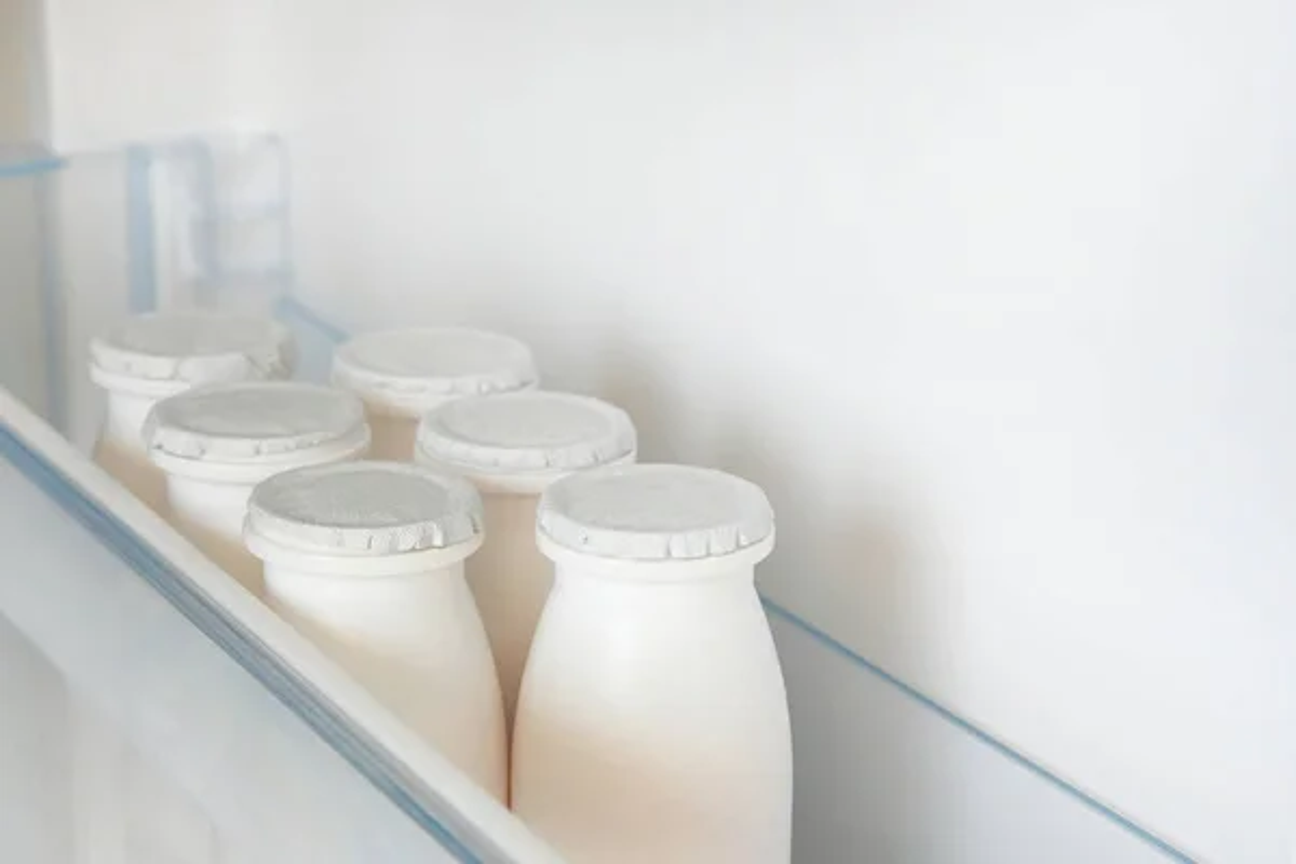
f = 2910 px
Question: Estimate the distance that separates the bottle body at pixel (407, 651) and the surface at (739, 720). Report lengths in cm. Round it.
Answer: A string stretched from the bottle body at pixel (407, 651) to the surface at (739, 720) would measure 6 cm.

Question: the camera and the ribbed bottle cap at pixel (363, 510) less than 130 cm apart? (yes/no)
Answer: Yes

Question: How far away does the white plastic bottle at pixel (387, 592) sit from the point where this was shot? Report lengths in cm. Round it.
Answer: The white plastic bottle at pixel (387, 592) lies at roughly 50 cm from the camera.

